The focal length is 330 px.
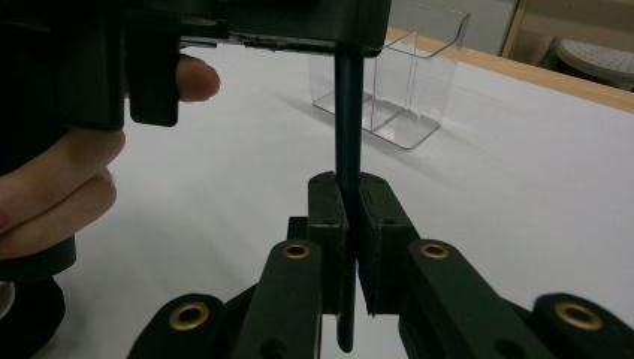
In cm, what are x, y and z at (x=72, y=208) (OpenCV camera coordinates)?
(-10.1, 1.2, 13.3)

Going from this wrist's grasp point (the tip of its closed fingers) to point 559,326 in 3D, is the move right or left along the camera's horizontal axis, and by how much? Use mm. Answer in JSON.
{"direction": "right", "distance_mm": 29}

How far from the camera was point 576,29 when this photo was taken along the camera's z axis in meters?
1.13

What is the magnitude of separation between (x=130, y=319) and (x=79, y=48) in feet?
0.52

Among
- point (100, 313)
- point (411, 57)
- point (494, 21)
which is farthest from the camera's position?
point (494, 21)

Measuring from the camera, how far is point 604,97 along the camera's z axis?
369mm

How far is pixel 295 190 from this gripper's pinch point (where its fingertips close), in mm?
149

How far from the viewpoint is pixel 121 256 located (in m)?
0.22

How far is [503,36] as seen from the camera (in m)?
1.26

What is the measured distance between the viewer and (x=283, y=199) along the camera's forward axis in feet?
0.83

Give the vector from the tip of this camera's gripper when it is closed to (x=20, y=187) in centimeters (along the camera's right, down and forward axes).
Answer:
(-11.6, -0.3, 0.4)

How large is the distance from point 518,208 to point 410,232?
0.667 ft

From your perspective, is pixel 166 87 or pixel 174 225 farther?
pixel 174 225

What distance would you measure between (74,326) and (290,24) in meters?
0.22

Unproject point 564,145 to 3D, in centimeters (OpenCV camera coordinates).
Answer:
(21.8, -2.9, 28.4)

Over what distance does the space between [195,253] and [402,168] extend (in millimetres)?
174

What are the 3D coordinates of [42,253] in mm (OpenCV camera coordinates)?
(-113, 31, 133)

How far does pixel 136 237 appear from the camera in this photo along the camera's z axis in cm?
23.3

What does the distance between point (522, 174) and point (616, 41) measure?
124.2cm

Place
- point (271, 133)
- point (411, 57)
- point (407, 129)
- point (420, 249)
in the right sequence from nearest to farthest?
point (420, 249) → point (411, 57) → point (407, 129) → point (271, 133)

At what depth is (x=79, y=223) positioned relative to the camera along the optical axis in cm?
13.6

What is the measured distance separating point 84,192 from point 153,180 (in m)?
0.15

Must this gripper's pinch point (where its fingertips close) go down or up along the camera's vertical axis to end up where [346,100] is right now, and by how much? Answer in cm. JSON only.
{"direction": "up", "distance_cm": 2.5}

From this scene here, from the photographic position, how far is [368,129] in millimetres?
309

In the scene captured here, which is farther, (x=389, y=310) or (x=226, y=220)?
(x=226, y=220)

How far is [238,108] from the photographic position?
35.7cm

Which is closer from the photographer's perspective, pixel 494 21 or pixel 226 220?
pixel 226 220
